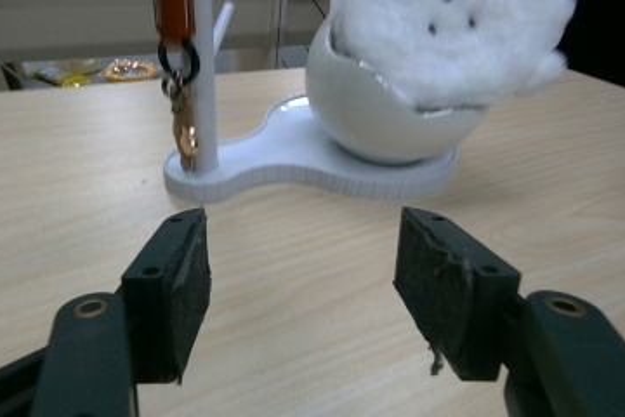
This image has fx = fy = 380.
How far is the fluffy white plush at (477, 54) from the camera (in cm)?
23.9
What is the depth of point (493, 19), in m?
0.24
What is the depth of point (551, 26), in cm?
23.3
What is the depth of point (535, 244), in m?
0.25
